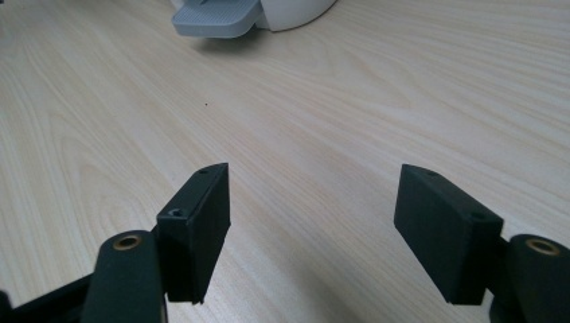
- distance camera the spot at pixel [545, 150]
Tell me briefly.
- It's roughly 14cm from the lens.
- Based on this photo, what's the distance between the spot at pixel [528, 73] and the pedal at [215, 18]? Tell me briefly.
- Best guess: 20cm.
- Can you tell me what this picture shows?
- Two black gripper fingers reach in over a pale wood-grain surface, with part of a white and grey object visible at the top edge.
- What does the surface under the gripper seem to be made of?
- It looks like wood or a wood-effect laminate with a pale grain.
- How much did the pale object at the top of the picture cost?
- Can't tell from the photo.
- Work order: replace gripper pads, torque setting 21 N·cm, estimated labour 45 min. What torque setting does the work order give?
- The work order gives a torque setting of 21 N·cm.
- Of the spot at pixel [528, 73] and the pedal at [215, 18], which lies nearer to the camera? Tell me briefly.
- That would be the spot at pixel [528, 73].
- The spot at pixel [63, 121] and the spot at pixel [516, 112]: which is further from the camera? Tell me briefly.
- The spot at pixel [63, 121].
